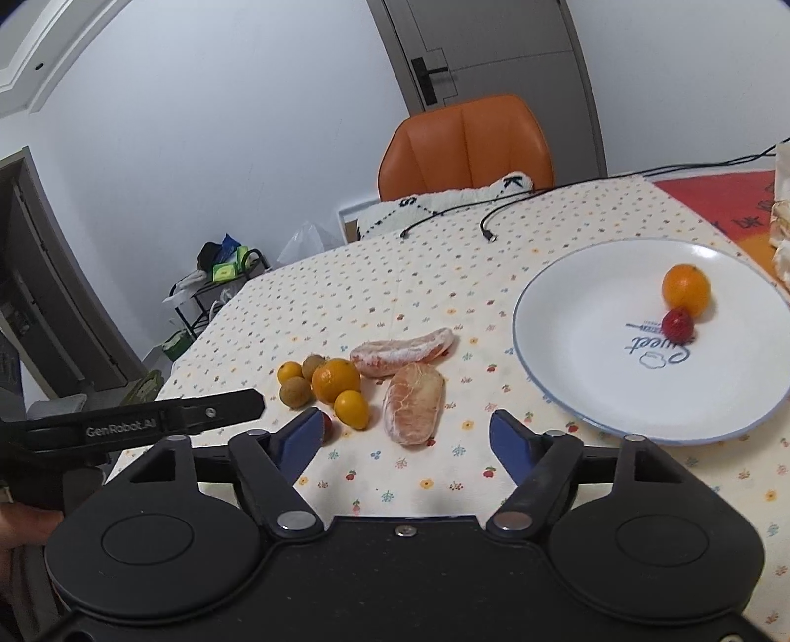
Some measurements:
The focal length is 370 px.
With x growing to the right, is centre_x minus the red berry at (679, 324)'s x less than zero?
yes
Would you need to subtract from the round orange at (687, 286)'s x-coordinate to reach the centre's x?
yes
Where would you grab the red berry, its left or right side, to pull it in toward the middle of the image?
left
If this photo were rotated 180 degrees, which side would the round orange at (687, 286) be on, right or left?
left
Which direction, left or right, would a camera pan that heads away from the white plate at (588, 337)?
left
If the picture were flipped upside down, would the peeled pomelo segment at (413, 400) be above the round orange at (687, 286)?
yes
